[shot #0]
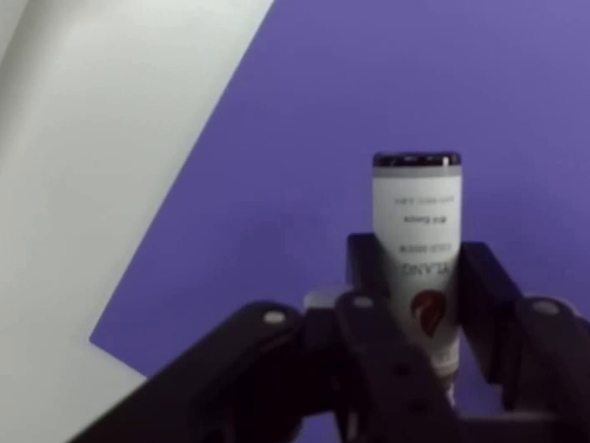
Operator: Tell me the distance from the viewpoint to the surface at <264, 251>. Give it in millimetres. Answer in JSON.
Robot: {"answer_mm": 275}
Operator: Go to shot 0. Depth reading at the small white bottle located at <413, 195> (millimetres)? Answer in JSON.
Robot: {"answer_mm": 157}
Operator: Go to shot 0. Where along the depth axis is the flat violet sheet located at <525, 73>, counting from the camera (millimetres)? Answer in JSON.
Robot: {"answer_mm": 240}
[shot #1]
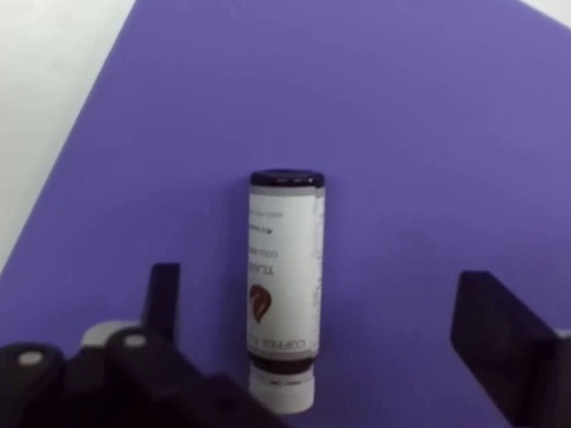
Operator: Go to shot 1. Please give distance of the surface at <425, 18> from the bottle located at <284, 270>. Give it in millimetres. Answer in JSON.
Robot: {"answer_mm": 92}
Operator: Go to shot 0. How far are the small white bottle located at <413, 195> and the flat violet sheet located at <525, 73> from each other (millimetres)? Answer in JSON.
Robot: {"answer_mm": 115}
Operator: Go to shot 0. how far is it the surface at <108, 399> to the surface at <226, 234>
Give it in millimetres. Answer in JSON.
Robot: {"answer_mm": 107}
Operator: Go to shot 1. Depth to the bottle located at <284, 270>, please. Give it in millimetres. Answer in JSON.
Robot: {"answer_mm": 197}
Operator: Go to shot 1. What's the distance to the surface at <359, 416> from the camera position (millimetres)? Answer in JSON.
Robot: {"answer_mm": 231}
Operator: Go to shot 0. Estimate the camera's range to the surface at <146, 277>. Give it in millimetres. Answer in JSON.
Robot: {"answer_mm": 287}
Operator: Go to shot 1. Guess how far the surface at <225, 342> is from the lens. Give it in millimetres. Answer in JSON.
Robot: {"answer_mm": 224}
